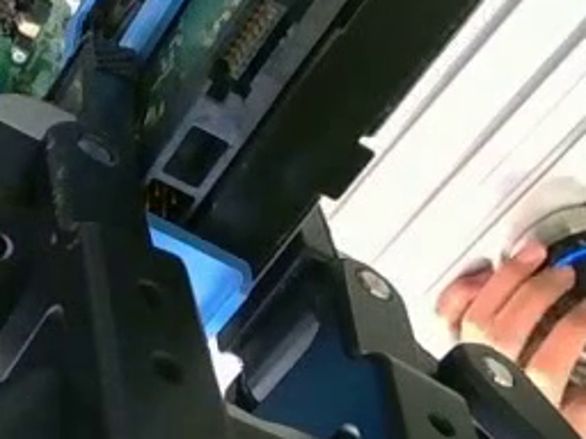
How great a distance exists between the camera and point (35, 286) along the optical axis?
0.101 m

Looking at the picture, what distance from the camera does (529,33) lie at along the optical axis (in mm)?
476

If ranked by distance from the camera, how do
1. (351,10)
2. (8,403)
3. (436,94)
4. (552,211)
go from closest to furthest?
(8,403), (351,10), (436,94), (552,211)

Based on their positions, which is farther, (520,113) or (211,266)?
(520,113)

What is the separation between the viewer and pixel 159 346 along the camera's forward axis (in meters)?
0.086

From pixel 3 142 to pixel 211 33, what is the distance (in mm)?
36

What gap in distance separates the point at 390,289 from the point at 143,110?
0.048 meters

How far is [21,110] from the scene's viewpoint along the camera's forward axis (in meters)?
0.122

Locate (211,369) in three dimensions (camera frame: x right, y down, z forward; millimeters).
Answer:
(-8, 15, 89)

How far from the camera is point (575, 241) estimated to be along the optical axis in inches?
20.73

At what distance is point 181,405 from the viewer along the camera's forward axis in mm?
81

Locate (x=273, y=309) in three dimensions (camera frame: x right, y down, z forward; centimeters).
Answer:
(-0.3, 1.4, 13.9)

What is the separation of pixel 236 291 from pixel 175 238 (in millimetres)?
15

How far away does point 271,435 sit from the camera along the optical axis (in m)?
0.096

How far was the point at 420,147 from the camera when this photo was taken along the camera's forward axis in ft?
1.671

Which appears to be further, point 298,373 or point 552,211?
point 552,211

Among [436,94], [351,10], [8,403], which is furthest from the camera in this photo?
[436,94]

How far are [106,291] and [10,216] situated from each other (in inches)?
0.98

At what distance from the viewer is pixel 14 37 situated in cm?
40.9

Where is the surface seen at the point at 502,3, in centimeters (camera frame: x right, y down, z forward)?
(10.1, -10.6, 46.5)

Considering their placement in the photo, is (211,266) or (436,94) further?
(436,94)

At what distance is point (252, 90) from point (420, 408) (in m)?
0.049

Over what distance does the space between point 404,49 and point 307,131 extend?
1.7 cm
